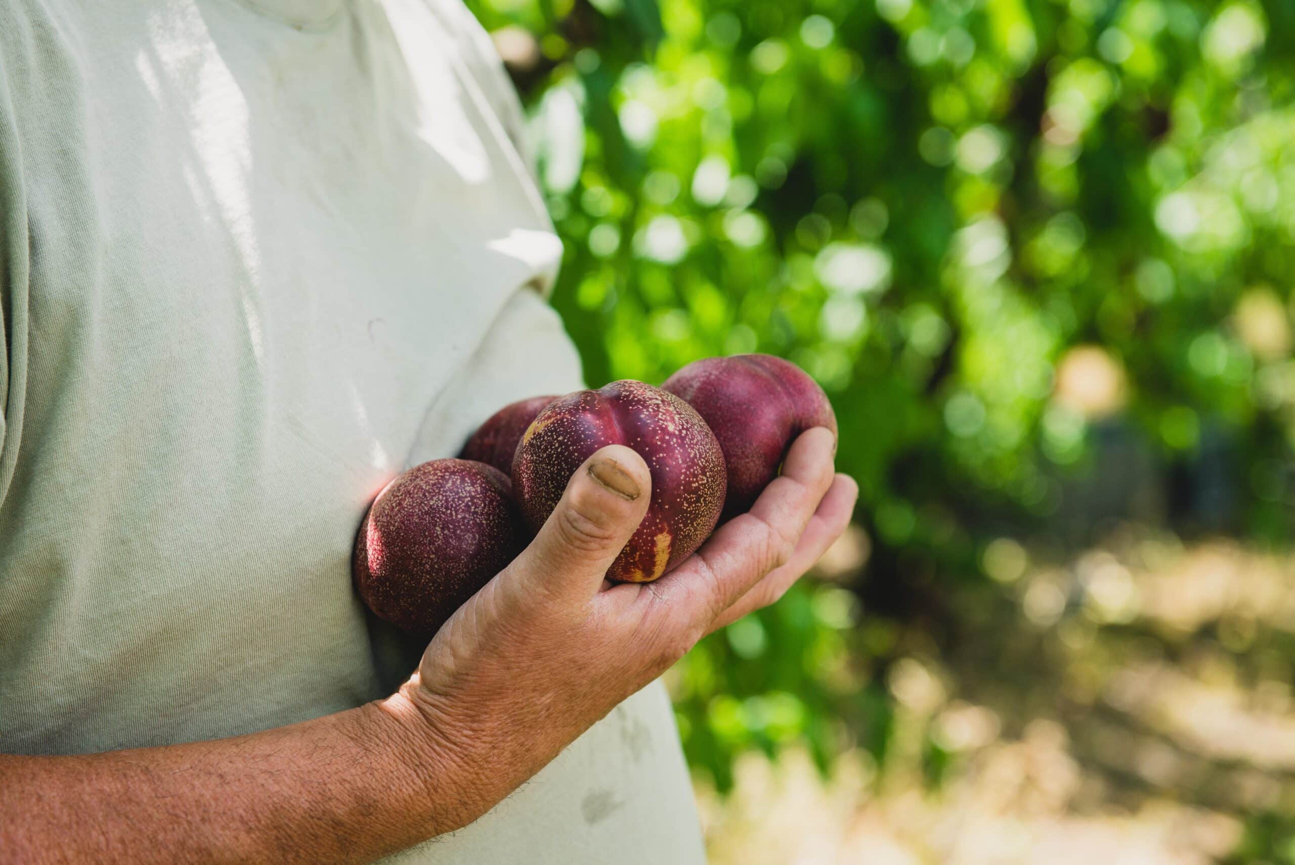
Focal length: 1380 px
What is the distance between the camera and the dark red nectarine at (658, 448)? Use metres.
0.459 meters

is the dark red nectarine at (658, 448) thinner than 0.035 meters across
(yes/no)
no

